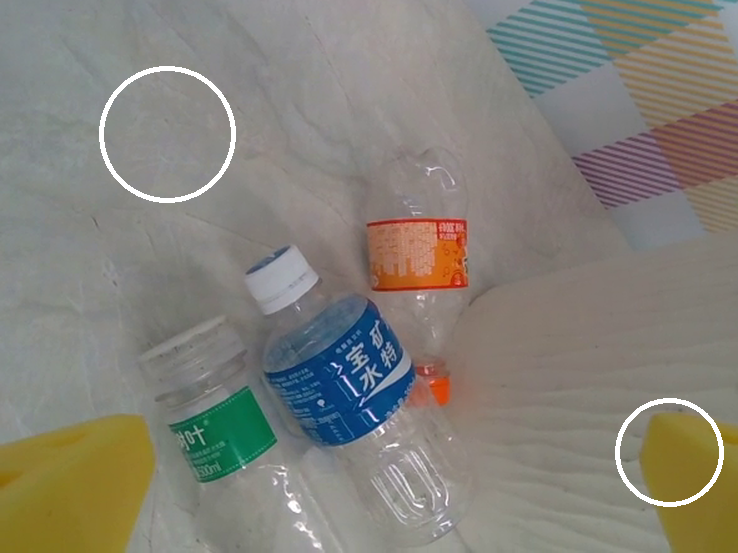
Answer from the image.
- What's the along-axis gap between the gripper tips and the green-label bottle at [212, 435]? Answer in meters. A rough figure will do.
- approx. 0.07 m
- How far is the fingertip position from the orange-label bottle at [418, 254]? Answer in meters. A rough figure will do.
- approx. 0.19 m
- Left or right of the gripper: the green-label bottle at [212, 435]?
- left
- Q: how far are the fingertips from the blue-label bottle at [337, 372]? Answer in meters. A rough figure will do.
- approx. 0.12 m
